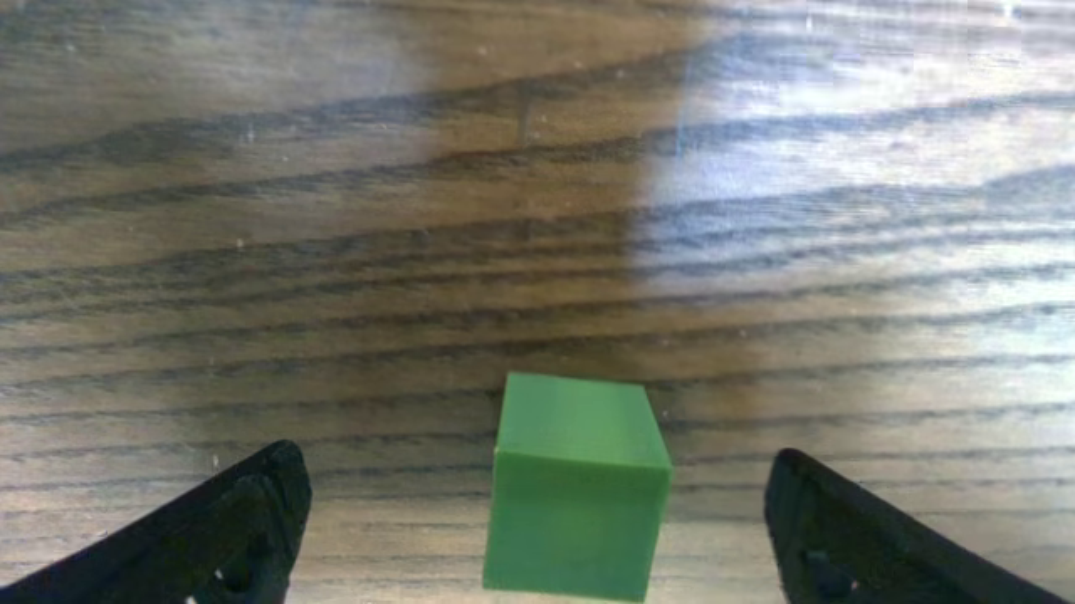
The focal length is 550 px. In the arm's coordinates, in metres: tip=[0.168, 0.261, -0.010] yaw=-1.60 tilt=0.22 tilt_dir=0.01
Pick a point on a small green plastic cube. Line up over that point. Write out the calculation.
Small green plastic cube: at (575, 479)
Going straight down, the gripper lands at: (536, 476)
Gap right in the image ≈ 0.006 m
Gap up in the image ≈ 0.010 m
Image right, in the arm's axes = (cos(yaw), sin(yaw)) = (cos(-1.60), sin(-1.60)) = (-0.029, -1.000)
Image up, in the arm's axes = (-sin(yaw), cos(yaw)) = (1.000, -0.029)
Move = gap right · image right + gap up · image up = 0.006 · (-0.029, -1.000) + 0.010 · (1.000, -0.029) = (0.010, -0.006) m
Target = tip + move = (0.168, 0.261) + (0.010, -0.006) = (0.178, 0.255) m
Length of the move = √(0.010² + (-0.006)²) = 0.012 m
Lined up before moving (within 0.02 m)? 0.012 < 0.02, so yes
